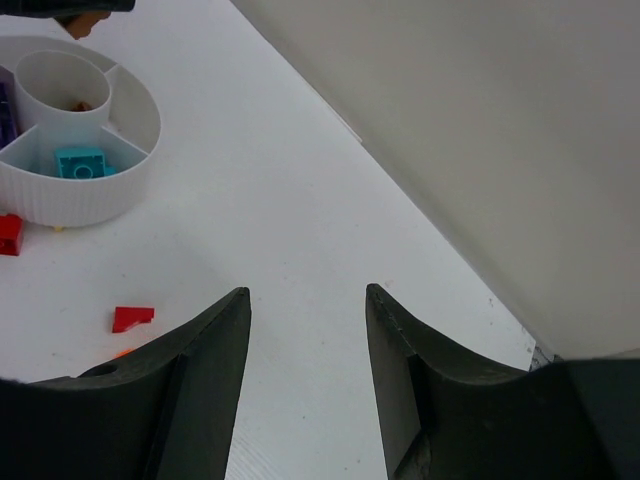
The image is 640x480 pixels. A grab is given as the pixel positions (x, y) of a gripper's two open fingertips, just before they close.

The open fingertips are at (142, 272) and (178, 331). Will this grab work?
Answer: No

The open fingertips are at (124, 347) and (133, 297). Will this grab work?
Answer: Yes

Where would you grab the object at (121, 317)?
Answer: [[85, 316], [175, 325]]

